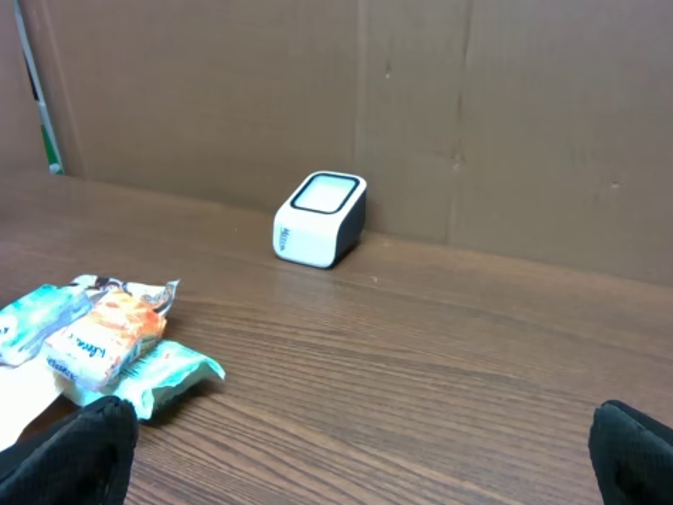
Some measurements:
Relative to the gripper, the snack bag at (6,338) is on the left.
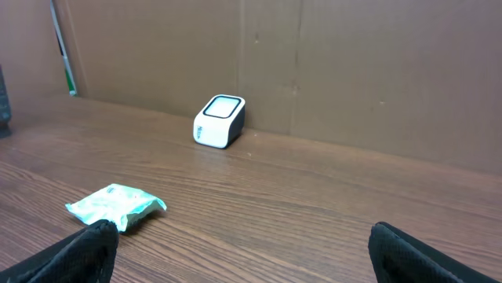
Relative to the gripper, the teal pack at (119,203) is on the left.
